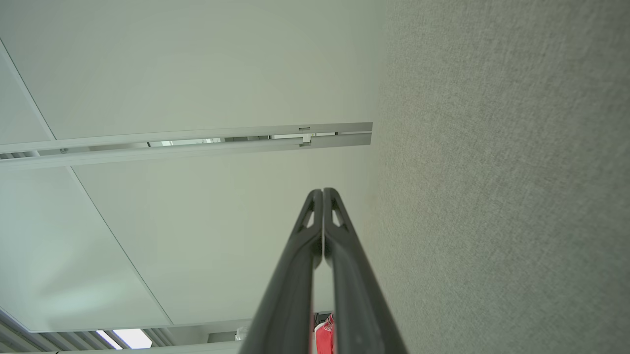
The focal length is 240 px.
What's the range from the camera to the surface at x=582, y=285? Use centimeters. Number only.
11.6
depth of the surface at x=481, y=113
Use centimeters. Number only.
17.5
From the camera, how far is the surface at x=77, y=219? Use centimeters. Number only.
85.4
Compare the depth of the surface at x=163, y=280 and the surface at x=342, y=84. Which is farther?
surface at x=163, y=280
